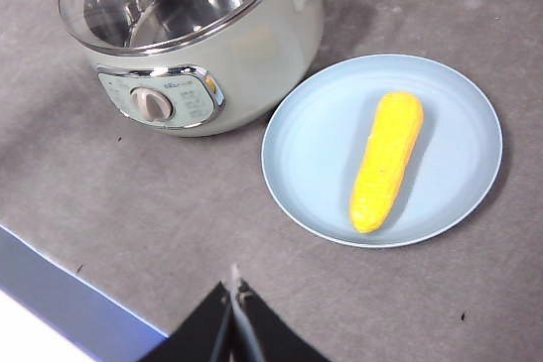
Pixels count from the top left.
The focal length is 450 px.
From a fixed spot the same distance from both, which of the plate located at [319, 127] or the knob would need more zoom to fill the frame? The knob.
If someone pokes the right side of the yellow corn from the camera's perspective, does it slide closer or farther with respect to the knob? Closer.
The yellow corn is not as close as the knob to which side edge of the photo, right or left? Left.
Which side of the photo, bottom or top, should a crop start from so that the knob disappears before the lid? Bottom.
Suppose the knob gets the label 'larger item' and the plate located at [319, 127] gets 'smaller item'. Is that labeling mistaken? Yes.
